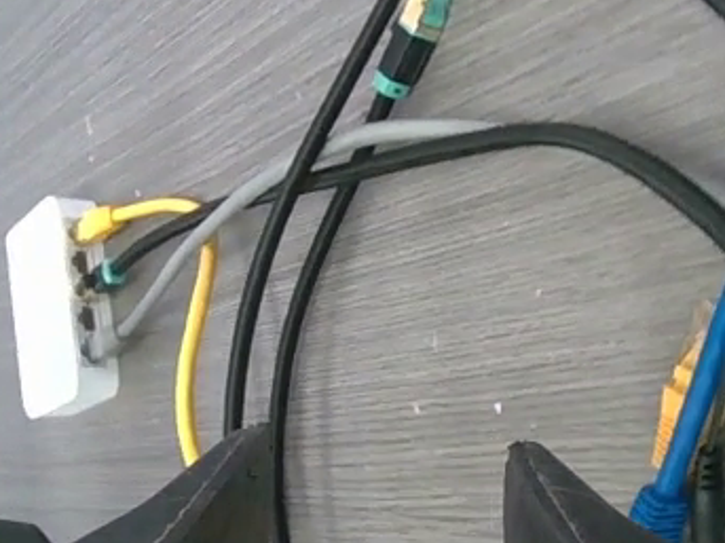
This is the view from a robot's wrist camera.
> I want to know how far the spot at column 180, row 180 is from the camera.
16.2 inches
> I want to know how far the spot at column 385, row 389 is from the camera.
12.0 inches
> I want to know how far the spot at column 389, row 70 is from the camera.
11.5 inches
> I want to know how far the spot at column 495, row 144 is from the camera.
10.3 inches
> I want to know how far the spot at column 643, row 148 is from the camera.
9.2 inches
